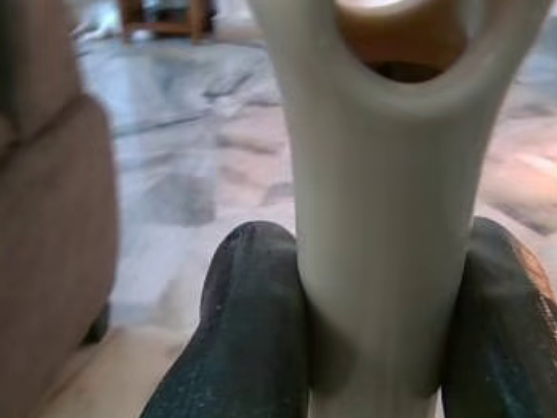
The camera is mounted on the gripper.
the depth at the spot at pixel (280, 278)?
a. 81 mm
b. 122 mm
a
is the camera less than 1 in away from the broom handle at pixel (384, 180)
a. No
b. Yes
a
